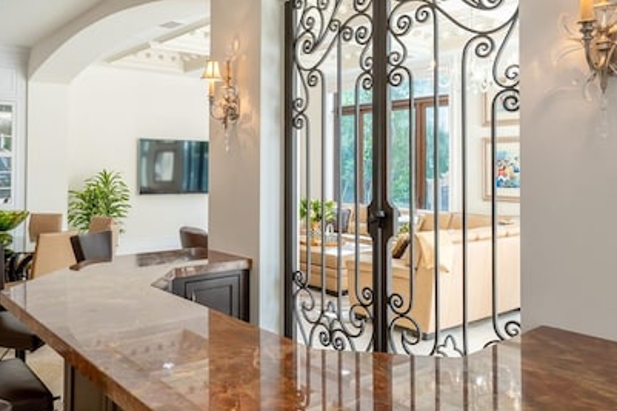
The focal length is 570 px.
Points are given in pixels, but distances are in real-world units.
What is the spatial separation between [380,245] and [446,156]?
538 millimetres

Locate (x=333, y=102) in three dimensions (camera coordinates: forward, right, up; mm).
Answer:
(3413, 134, 606)

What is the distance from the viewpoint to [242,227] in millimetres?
3493

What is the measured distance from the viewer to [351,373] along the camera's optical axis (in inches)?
54.3

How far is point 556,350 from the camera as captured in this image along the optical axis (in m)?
1.77

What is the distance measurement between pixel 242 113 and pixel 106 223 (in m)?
2.91

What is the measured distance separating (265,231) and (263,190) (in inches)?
9.7

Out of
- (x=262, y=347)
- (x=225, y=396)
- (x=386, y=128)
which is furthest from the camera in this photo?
(x=386, y=128)

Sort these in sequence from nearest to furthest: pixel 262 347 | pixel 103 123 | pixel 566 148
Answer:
pixel 262 347, pixel 566 148, pixel 103 123

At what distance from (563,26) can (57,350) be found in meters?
1.97

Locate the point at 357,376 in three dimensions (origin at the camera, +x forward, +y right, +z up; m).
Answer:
(1.36, 0.11, -0.40)

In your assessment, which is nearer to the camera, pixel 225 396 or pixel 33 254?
pixel 225 396

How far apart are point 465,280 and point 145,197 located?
697cm

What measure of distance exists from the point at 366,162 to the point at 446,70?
64 cm

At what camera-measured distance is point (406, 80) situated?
113 inches

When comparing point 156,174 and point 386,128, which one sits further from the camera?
point 156,174

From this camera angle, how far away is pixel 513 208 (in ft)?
19.9

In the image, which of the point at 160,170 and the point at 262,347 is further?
the point at 160,170

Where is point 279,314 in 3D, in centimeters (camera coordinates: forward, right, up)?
(343, -18, -66)

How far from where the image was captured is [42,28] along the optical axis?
598cm

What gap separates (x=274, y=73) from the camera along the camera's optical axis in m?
3.40

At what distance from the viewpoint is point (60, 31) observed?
19.5 ft

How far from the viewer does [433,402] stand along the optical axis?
48.1 inches
